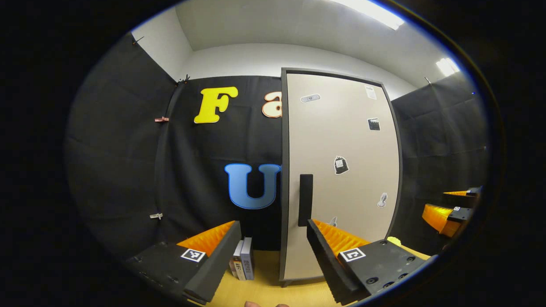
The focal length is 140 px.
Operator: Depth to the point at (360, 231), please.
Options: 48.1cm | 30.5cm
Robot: 30.5cm
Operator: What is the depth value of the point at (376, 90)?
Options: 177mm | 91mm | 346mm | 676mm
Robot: 346mm
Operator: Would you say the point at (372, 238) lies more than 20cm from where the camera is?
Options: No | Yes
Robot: Yes
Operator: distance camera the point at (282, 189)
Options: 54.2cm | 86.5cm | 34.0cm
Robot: 34.0cm
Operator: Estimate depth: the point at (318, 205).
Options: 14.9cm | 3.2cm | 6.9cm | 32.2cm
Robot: 32.2cm
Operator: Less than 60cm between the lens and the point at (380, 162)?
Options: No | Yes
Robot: Yes
